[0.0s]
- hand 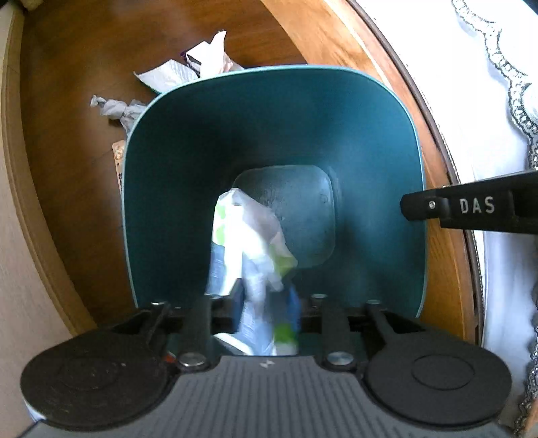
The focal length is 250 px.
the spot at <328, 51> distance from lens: 233 mm
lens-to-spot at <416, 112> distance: 202 mm
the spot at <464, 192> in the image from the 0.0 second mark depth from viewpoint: 89 mm
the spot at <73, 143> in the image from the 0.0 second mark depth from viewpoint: 328 mm
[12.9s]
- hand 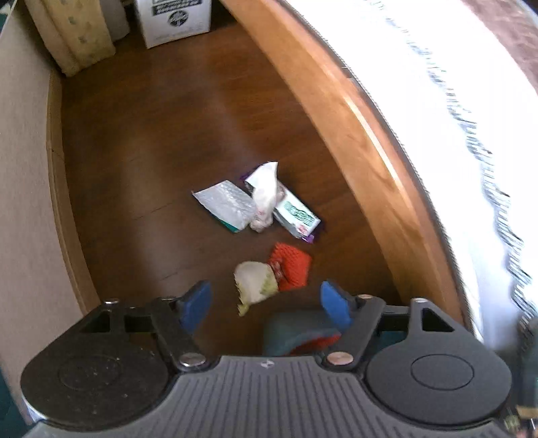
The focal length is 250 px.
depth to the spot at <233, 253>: 476 mm
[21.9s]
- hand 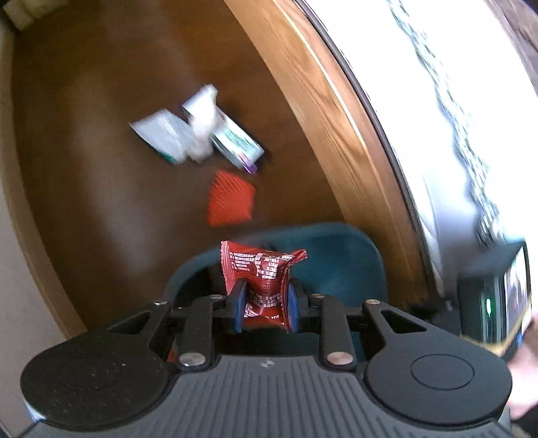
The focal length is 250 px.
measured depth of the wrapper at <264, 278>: 125 mm
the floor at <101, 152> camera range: 375 mm
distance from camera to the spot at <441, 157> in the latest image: 214 mm
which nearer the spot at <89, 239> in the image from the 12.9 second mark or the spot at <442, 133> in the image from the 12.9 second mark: the spot at <442, 133> in the image from the 12.9 second mark
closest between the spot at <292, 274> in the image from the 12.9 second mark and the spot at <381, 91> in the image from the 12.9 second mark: the spot at <381, 91> in the image from the 12.9 second mark
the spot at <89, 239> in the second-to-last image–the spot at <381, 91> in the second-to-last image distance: 555 mm
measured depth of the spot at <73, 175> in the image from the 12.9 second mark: 413 mm
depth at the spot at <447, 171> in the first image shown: 209 mm
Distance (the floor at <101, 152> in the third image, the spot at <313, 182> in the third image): 433 mm
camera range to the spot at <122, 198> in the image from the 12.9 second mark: 437 mm
